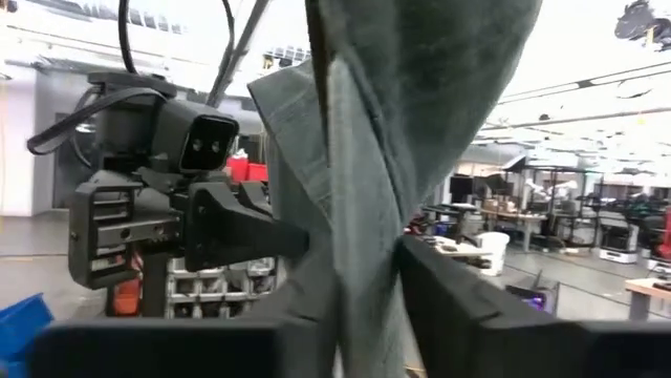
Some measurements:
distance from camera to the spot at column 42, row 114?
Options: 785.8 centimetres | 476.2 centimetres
476.2 centimetres

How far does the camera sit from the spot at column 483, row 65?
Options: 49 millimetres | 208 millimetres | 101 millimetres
101 millimetres

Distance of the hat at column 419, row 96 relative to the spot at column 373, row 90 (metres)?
0.018 metres

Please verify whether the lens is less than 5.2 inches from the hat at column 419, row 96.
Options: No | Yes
Yes

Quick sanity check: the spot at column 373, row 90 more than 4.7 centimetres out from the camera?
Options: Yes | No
Yes

